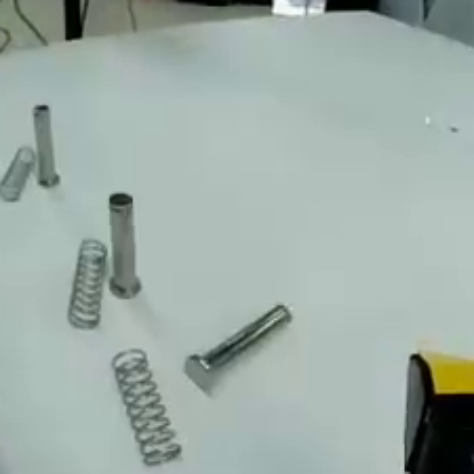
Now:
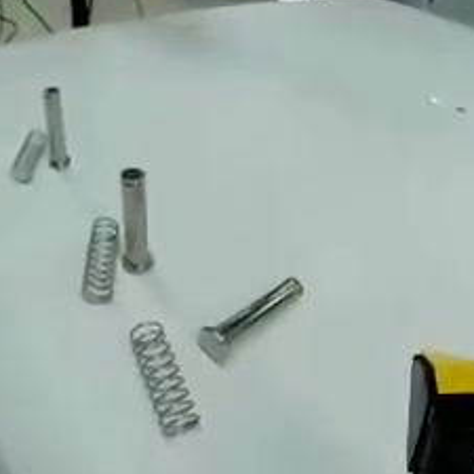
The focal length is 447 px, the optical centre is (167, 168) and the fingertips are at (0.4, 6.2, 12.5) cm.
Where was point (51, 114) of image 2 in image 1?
[41, 133]
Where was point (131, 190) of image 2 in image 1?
[119, 216]
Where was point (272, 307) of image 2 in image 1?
[261, 334]
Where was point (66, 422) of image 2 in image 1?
[50, 446]
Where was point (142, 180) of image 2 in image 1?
[129, 206]
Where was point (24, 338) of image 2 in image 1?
[10, 360]
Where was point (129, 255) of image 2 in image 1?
[117, 279]
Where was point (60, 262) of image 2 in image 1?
[46, 284]
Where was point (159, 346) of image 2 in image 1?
[141, 374]
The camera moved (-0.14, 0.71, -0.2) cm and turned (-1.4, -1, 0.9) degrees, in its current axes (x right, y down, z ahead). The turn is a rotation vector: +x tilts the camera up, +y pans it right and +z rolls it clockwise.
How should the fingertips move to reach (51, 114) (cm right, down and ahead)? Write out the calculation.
In image 1: (41, 133)
Lens distortion: small
Without the rotation = (41, 133) rotated by (1.4, 1, -0.9) degrees = (49, 124)
Shift in y = 124 − 114 = 10 px
Pixels from centre = 124 − 168 = -44 px
Depth = (focal length × move down − pixels from centre × move ahead) ÷ shift = (447 × 0.71 − (-44) × (-0.2)) ÷ 10 = (317.37 − 8.8) ÷ 10 = 308.57 ÷ 10 = 30.9 cm
Right of the camera ≈ -8.2 cm
Down from the camera ≈ -3.8 cm
From the fingertips = (right, down, depth) − fingertips = (-8.2, -3.8, 30.9) − (0.4, 6.2, 12.5) = (-8.6, -10.0, 18.4) cm
Would the fingertips close on that exact spot? no
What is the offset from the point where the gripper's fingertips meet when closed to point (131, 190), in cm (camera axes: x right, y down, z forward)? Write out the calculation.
In image 1: (119, 216)
Lens distortion: small
Without the rotation = (119, 216) rotated by (1.4, 1, -0.9) degrees = (128, 206)
Shift in y = 206 − 190 = 16 px
Pixels from centre = 206 − 168 = 38 px
Depth = (focal length × move down − pixels from centre × move ahead) ÷ shift = (447 × 0.71 − 38 × (-0.2)) ÷ 16 = (317.37 − (-7.6)) ÷ 16 = 324.97 ÷ 16 = 20.3 cm
Right of the camera = (x − centre x) × depth ÷ focal length = (131 − 167) × 20.3 ÷ 447 = -1.6 cm
Down from the camera = (y − centre y) × depth ÷ focal length = (190 − 168) × 20.3 ÷ 447 = 1.0 cm
From the fingertips = (right, down, depth) − fingertips = (-1.6, 1.0, 20.3) − (0.4, 6.2, 12.5) = (-2.0, -5.2, 7.8) cm
Would the fingertips close on that exact spot? no
